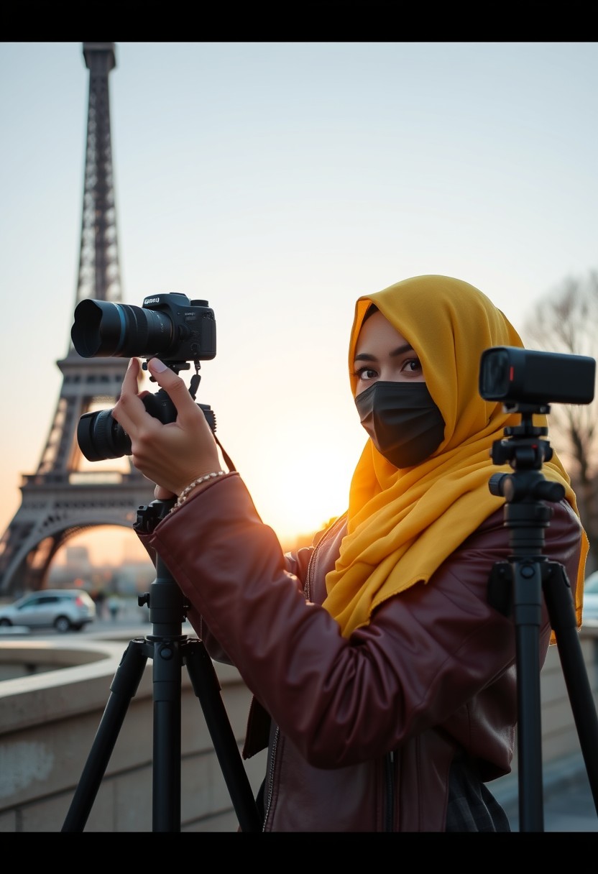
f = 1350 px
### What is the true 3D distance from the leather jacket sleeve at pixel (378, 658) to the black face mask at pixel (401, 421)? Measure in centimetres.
31.7 centimetres.

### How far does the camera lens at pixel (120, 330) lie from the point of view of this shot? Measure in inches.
59.8 inches.

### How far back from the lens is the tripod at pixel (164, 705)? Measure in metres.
1.569 metres.

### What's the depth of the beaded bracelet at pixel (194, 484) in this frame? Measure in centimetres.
141.1 centimetres.

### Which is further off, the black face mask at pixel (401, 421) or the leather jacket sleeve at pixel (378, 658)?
The black face mask.

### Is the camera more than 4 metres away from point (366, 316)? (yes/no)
No.

